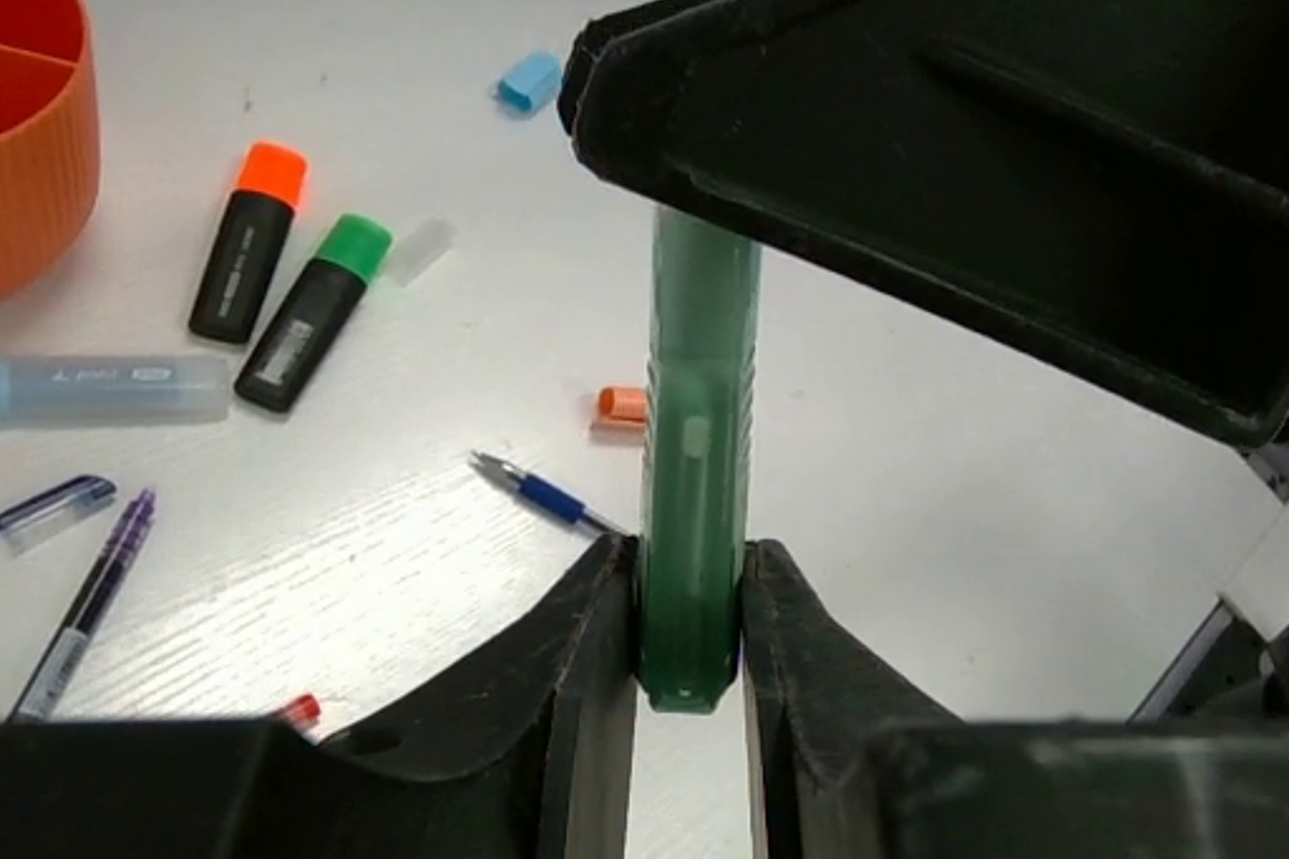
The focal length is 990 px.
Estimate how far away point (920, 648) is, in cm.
47.9
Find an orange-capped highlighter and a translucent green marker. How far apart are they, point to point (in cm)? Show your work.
Orange-capped highlighter: pixel (250, 240), depth ≈ 42.3 cm
Translucent green marker: pixel (698, 409), depth ≈ 12.2 cm
Difference in the image plane ≈ 22.0 cm
Depth difference = 42.3 − 12.2 = 30.1 cm
Total distance = √(difference in the image plane² + depth difference²) = √(22.0² + 30.1²) = 37.3 cm
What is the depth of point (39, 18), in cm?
36.7
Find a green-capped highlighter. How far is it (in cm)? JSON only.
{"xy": [323, 308], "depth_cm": 42.0}
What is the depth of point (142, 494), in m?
0.358
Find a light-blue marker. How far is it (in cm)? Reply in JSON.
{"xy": [79, 386], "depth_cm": 36.5}
